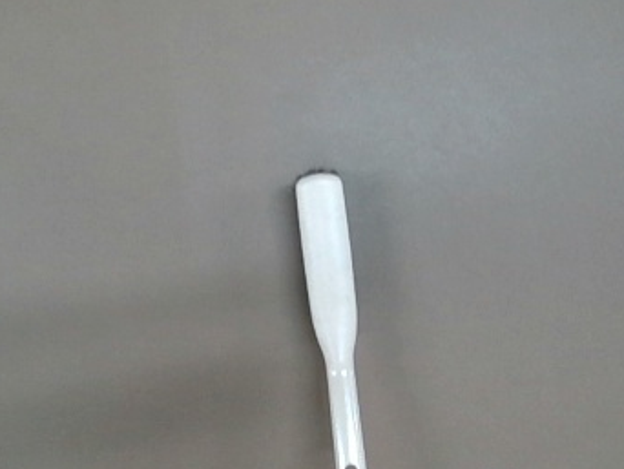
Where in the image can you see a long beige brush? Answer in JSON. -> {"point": [331, 322]}
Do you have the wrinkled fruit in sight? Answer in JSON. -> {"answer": false}
